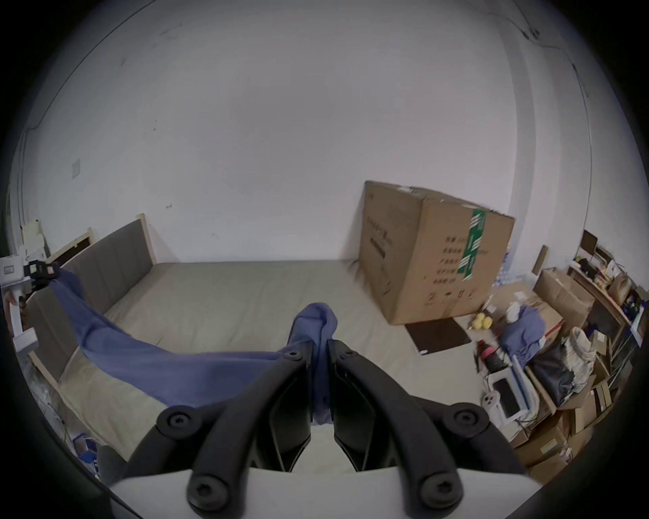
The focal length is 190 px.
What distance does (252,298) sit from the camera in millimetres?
824

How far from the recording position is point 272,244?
3.726 feet

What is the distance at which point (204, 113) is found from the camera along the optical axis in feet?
2.40

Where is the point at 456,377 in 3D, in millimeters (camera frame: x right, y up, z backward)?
(442, -395, -468)

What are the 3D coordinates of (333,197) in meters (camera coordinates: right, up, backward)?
(0.049, 0.354, -1.042)

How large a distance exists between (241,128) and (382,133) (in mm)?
770

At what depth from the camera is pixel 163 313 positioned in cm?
65.3

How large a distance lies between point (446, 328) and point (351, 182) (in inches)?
34.42

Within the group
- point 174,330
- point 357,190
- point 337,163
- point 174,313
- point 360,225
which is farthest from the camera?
point 360,225

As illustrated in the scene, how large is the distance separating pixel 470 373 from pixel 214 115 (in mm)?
1669

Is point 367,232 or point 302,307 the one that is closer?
point 302,307

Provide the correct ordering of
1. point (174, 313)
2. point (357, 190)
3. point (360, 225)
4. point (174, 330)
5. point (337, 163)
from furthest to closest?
point (360, 225) > point (357, 190) > point (337, 163) > point (174, 313) > point (174, 330)

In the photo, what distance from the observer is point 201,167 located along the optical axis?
88.4 centimetres

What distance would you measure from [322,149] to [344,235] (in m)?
0.51

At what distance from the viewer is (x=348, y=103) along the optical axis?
2.597 ft

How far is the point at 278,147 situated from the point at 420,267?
35.08 inches

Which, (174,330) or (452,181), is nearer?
(174,330)

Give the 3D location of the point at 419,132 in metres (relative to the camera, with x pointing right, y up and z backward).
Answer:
(0.546, 0.740, -0.865)

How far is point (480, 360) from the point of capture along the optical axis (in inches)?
19.99

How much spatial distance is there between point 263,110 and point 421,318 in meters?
1.26

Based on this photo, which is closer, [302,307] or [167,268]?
[302,307]

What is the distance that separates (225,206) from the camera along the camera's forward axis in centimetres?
100.6

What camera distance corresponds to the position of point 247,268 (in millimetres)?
1069
